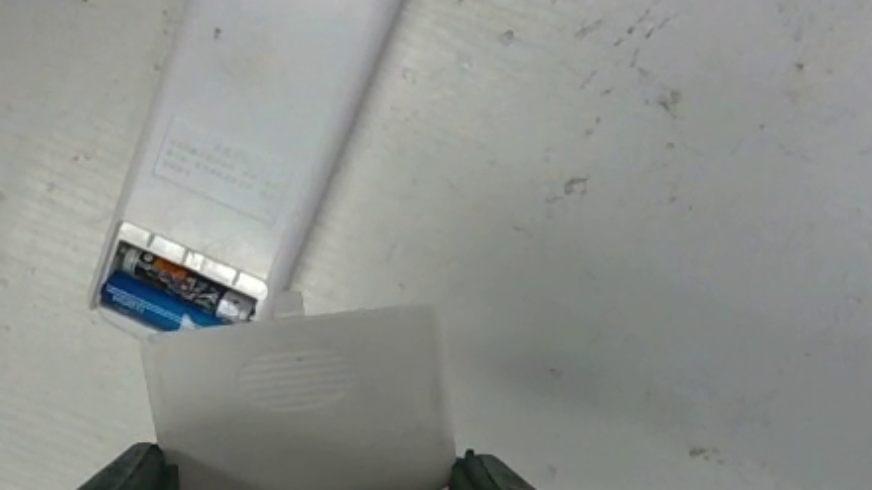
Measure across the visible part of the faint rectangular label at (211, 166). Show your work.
Real span: about 3.7 cm
Edge pixels: (163, 147), (285, 196)
Apparent span = sqrt((285 - 163)^2 + (196 - 147)^2) = 131 px
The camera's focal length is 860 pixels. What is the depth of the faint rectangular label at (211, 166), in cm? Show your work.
Distance = focal length * real span / apparent span = 860 * 3.7 / 131 = 24.3 cm
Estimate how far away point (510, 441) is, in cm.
26.9
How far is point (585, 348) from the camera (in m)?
0.259
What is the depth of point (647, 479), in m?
0.266
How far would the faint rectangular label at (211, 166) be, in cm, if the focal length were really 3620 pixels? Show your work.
Distance = focal length * real span / apparent span = 3620 * 3.7 / 131 = 102.2 cm
